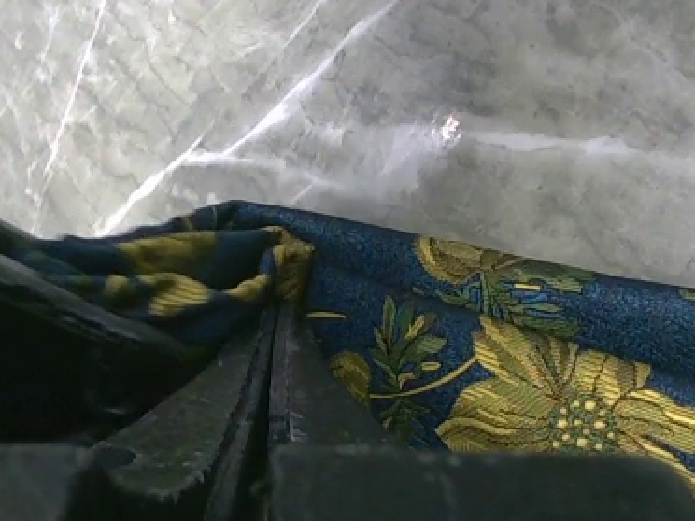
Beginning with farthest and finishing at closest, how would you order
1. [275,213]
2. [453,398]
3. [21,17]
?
1. [21,17]
2. [275,213]
3. [453,398]

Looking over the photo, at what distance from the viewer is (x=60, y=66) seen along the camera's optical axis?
0.716ft

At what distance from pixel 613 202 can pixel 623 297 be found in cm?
1.6

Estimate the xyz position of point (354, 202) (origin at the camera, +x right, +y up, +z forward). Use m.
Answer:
(0.001, 0.012, 0.147)

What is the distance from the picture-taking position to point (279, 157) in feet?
0.526

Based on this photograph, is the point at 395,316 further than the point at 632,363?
Yes

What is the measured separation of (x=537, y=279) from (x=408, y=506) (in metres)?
0.089

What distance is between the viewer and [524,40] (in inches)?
4.82

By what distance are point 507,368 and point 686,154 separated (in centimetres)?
4.1

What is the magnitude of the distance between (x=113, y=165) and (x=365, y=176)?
9.0cm

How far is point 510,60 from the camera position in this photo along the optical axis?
124mm

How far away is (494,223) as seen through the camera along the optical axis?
128mm

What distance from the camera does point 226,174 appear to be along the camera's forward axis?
0.171 m

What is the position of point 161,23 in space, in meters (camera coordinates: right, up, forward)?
(-0.048, 0.061, 0.185)

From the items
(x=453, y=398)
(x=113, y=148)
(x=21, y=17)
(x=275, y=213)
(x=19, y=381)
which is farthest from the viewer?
(x=21, y=17)

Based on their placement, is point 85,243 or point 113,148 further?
point 113,148

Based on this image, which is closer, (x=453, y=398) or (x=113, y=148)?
(x=453, y=398)

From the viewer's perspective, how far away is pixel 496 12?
0.412 ft

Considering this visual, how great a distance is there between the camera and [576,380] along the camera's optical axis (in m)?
0.112

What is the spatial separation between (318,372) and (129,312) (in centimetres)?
3.2

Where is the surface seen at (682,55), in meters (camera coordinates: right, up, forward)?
(0.048, 0.030, 0.107)

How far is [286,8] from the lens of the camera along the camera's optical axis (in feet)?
0.514
